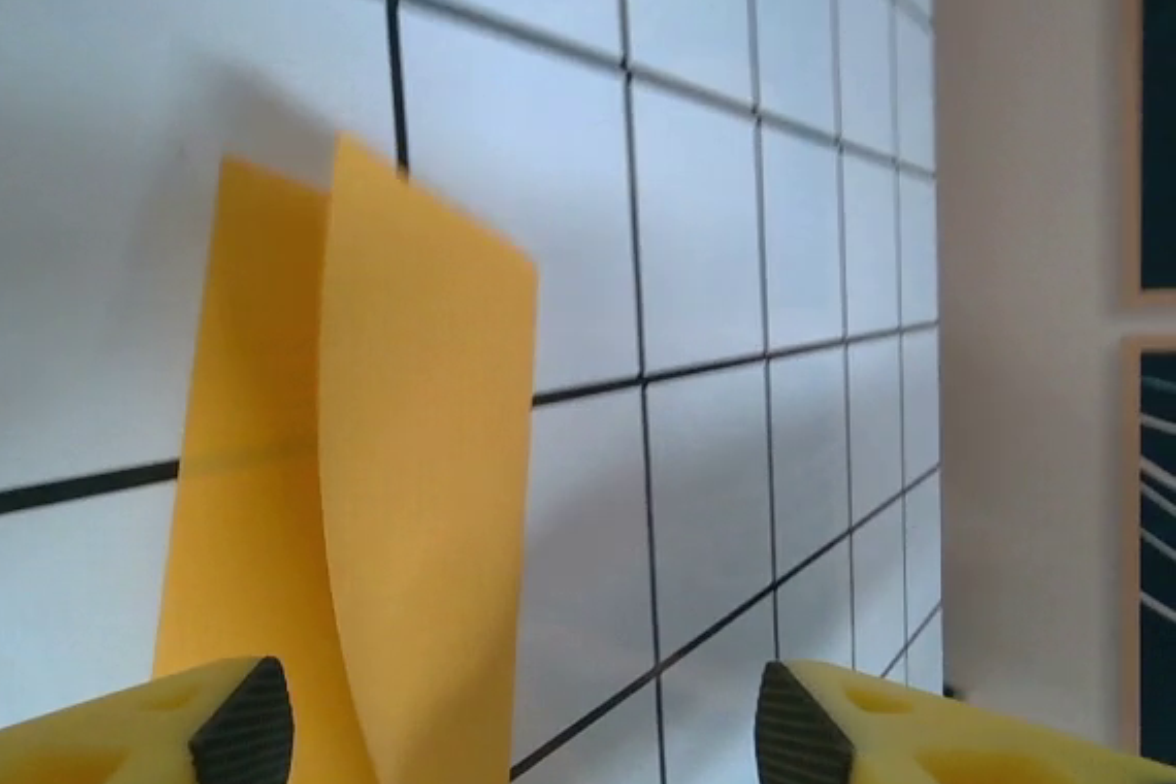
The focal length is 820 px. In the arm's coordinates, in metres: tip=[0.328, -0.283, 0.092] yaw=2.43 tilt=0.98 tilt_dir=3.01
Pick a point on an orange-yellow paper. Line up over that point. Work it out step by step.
Orange-yellow paper: at (347, 518)
Where the gripper would land: (159, 592)
Error right in the picture ≈ 0.039 m
Error up in the picture ≈ 0.010 m
Picture right, in the arm's axes = (cos(yaw), sin(yaw)) = (cos(2.43), sin(2.43)) = (-0.757, 0.653)
Picture up, in the arm's axes = (-sin(yaw), cos(yaw)) = (-0.653, -0.757)
Move = error right × picture right + error up × picture up = 0.039 × (-0.757, 0.653) + 0.010 × (-0.653, -0.757) = (-0.036, 0.018) m
New position = tip + move = (0.328, -0.283) + (-0.036, 0.018) = (0.292, -0.265) m
Distance to move = √((-0.036)² + 0.018²) = 0.040 m
Lined up before moving (within 0.02 m)? 0.040 ≥ 0.02, so no
